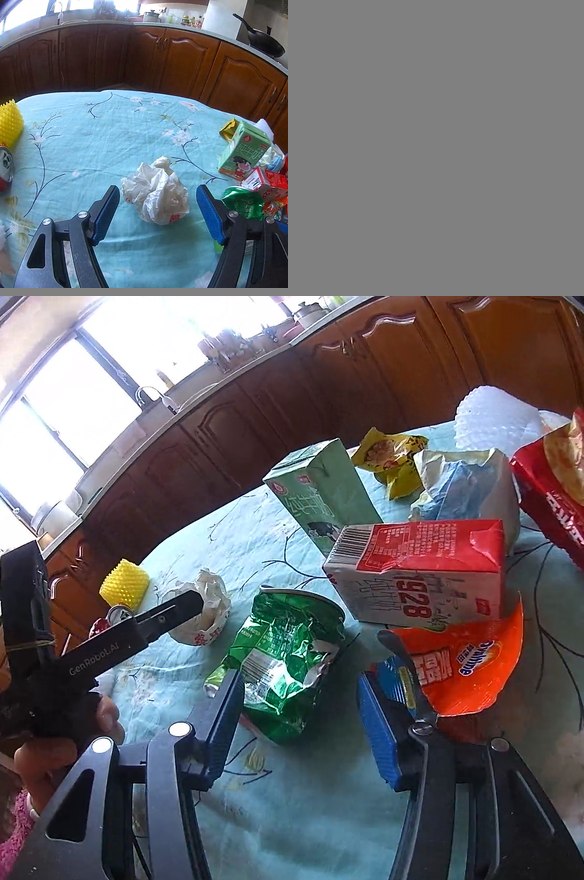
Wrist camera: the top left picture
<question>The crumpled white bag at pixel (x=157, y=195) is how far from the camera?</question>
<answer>Approximately 10.2 cm.</answer>
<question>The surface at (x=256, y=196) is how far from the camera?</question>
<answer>Approximately 11.7 cm.</answer>
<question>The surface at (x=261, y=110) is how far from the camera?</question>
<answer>Approximately 56.6 cm.</answer>
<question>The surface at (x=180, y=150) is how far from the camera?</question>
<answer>Approximately 20.9 cm.</answer>
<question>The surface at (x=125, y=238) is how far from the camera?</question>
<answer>Approximately 11.3 cm.</answer>
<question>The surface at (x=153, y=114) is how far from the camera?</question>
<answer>Approximately 27.0 cm.</answer>
